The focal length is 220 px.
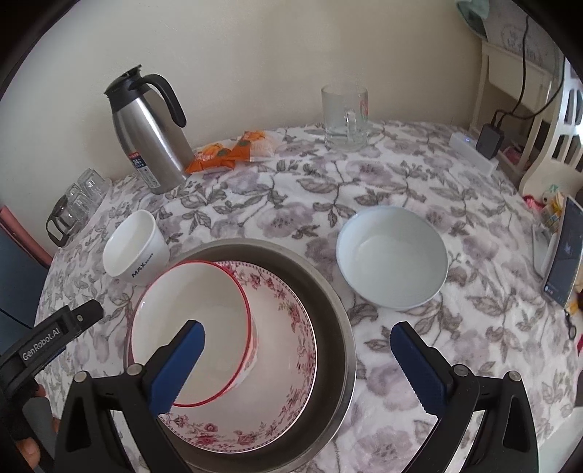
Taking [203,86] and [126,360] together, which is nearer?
[126,360]

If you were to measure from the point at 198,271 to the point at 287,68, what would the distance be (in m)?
0.465

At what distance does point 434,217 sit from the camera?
0.263 metres

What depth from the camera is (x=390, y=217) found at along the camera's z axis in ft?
0.753

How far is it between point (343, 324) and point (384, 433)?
0.131 meters

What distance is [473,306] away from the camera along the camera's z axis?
0.199 metres

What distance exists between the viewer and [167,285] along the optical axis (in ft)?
0.576

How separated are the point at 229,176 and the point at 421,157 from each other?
0.361 meters

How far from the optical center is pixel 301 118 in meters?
0.468

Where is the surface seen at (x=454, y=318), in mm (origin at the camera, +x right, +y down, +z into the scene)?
(179, 70, 199)

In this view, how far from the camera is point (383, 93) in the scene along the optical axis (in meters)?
0.400

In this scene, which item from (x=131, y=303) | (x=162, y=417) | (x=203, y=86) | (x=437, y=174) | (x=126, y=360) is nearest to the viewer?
(x=162, y=417)

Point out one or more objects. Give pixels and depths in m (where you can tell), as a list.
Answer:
- tilted red-rimmed bowl (190, 309): 0.200 m
- pink-flowered bowl (288, 313): 0.194 m
- glass mug (344, 116)
- round white bowl (392, 255): 0.228 m
- steel basin (330, 291): 0.180 m
- phone (563, 251)

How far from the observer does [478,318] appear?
19.0cm

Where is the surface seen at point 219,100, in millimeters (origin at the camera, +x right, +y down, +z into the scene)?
(-178, -367, 408)

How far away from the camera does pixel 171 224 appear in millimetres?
337

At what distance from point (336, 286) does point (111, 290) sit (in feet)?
1.237

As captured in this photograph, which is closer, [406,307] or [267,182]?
[406,307]
